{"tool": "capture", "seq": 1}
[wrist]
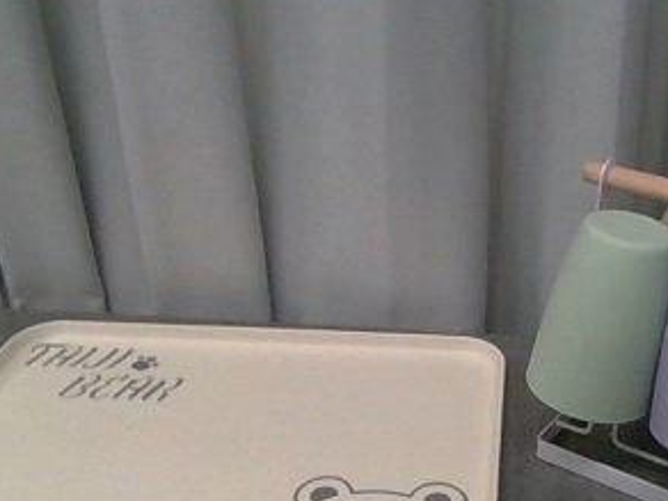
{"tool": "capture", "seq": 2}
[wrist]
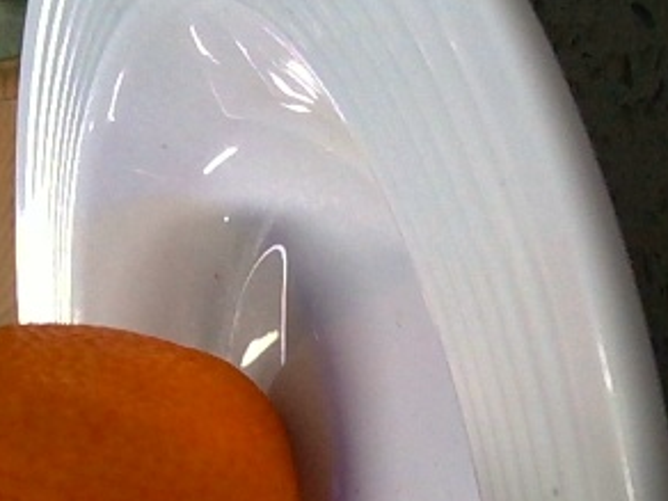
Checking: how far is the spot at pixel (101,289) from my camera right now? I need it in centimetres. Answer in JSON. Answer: {"answer_cm": 21.0}
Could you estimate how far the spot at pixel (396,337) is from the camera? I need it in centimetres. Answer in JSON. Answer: {"answer_cm": 13.2}
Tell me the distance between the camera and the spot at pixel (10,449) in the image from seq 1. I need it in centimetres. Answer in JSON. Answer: {"answer_cm": 61.4}
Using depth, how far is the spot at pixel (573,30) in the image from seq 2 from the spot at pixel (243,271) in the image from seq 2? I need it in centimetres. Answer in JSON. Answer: {"answer_cm": 8.0}
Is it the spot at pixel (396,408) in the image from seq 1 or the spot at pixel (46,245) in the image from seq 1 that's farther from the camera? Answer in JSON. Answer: {"answer": "spot at pixel (46,245) in the image from seq 1"}
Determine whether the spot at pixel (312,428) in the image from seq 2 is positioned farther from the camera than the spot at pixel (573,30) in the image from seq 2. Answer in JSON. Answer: {"answer": true}
